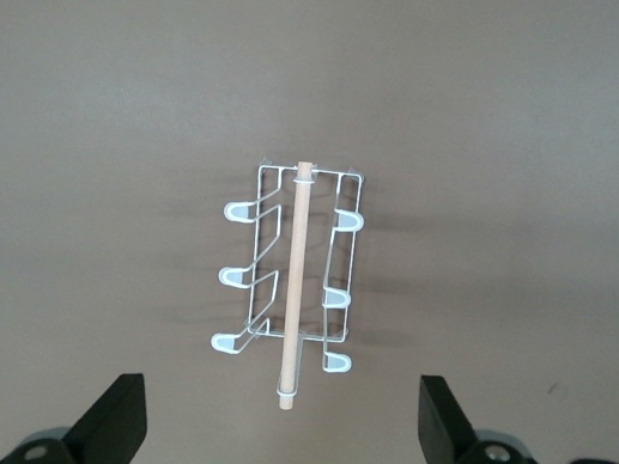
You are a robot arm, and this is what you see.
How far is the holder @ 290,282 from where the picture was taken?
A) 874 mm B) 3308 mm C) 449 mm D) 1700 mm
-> C
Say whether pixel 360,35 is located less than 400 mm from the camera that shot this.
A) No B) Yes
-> A
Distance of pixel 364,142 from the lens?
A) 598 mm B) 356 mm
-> A
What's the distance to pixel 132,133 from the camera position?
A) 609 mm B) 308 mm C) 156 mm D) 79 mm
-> A
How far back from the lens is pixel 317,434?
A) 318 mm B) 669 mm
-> B
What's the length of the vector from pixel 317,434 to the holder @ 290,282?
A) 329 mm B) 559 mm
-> A
